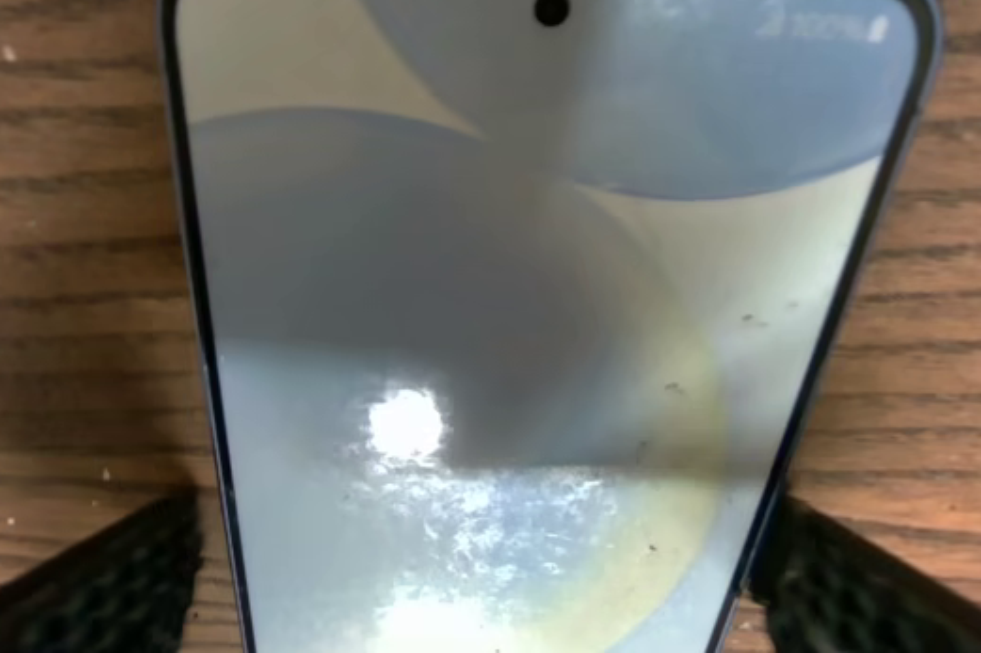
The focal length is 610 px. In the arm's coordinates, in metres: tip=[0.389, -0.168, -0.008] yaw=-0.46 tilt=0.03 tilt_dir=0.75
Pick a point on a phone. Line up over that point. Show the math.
Phone: at (535, 179)
Where the gripper would land: (449, 532)
Offset right in the image ≈ 0.008 m
Offset up in the image ≈ 0.056 m
Image right, in the arm's axes = (cos(yaw), sin(yaw)) = (cos(-0.46), sin(-0.46)) = (0.896, -0.444)
Image up, in the arm's axes = (-sin(yaw), cos(yaw)) = (0.444, 0.896)
Move = offset right * image right + offset up * image up = 0.008 * (0.896, -0.444) + 0.056 * (0.444, 0.896) = (0.032, 0.047) m
New position = tip + move = (0.389, -0.168) + (0.032, 0.047) = (0.421, -0.121) m
Length of the move = sqrt(0.032^2 + 0.047^2) = 0.057 m
Lined up before moving (within 0.02 m)? 0.057 >= 0.02, so no
